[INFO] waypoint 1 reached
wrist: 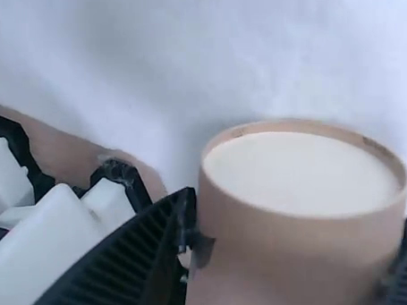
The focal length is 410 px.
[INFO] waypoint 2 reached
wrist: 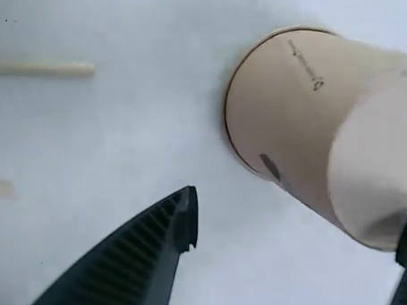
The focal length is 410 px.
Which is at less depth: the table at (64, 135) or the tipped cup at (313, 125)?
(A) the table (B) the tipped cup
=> (B)
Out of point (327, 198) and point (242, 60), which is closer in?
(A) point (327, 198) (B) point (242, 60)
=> (A)
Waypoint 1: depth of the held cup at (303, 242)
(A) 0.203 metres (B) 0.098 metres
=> (B)
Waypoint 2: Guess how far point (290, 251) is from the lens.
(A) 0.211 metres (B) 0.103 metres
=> (A)
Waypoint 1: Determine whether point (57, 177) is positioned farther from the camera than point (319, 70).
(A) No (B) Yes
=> (B)
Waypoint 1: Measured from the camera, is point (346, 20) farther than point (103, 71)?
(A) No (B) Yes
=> (A)
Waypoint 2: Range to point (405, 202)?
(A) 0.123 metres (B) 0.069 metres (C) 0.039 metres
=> (A)
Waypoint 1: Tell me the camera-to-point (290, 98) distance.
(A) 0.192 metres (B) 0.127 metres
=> (B)
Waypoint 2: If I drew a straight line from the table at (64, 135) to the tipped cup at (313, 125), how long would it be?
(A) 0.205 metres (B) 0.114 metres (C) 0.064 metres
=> (B)
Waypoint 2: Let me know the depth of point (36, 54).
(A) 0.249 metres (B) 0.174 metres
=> (B)
